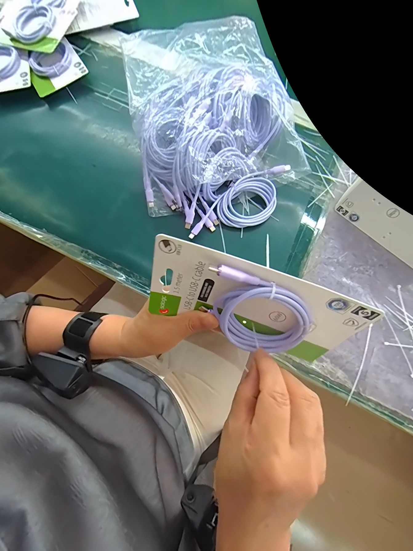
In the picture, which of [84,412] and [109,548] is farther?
[84,412]

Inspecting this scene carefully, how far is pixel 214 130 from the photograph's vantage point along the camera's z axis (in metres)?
0.324

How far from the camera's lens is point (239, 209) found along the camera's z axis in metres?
0.377

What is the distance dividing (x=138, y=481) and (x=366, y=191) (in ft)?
1.478

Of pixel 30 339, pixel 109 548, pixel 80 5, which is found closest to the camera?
pixel 109 548

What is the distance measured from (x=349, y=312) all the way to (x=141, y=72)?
0.508m

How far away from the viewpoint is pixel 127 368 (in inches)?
14.76

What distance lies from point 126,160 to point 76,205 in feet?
0.387

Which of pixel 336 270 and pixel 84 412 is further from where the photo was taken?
pixel 336 270

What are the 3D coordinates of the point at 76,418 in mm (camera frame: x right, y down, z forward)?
(-140, 154, 246)

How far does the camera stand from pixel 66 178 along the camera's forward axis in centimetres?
40.1

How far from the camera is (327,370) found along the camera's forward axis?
1.042 feet

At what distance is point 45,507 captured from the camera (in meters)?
0.155

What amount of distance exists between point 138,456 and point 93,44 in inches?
27.87

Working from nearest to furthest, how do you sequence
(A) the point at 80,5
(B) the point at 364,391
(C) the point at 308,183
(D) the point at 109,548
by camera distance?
(D) the point at 109,548, (B) the point at 364,391, (C) the point at 308,183, (A) the point at 80,5

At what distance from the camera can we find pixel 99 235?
1.310ft

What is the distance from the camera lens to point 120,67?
16.81 inches

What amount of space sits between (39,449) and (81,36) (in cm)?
67.2

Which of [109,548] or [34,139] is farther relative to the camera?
[34,139]

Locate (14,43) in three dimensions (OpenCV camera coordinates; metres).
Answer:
(-0.358, -0.431, 0.425)

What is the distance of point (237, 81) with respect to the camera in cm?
33.5

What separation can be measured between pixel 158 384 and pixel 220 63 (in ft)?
1.711

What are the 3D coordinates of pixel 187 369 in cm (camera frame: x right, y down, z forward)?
(-3.7, 18.9, 45.8)
